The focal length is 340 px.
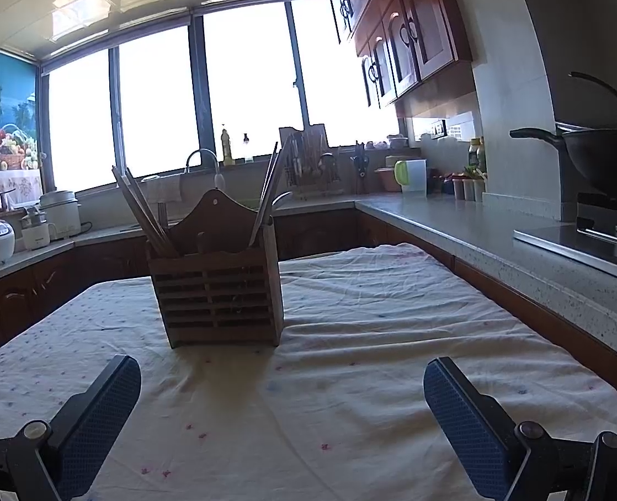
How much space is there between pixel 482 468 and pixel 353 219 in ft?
4.759

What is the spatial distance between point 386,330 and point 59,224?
2.002m

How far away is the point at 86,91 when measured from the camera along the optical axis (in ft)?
6.356

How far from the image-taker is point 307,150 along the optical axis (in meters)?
1.773

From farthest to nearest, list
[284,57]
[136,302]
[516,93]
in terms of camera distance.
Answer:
[284,57], [516,93], [136,302]

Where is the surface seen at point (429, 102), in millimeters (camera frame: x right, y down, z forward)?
(628, -752, 1544)

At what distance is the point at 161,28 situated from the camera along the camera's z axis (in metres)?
1.870

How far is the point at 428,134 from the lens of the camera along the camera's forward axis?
181.2 centimetres

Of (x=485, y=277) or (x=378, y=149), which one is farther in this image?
(x=378, y=149)

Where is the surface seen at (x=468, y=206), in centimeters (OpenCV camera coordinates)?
(49.6, -13.8, 96.2)

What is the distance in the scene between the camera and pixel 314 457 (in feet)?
0.667

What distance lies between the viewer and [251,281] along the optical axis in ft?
1.207

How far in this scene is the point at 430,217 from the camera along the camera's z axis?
2.654ft

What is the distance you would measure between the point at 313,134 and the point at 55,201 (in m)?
1.579

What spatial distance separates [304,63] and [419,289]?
203.8 centimetres

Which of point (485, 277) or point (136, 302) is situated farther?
point (136, 302)

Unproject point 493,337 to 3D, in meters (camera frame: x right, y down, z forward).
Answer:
(0.196, 0.089, 0.312)

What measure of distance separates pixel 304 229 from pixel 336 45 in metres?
1.308

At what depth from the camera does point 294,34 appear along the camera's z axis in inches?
78.05

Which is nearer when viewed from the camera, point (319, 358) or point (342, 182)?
point (319, 358)

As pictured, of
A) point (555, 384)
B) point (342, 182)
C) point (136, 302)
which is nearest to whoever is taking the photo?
point (555, 384)

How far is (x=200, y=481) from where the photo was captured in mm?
182

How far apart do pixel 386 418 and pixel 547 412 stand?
133 mm
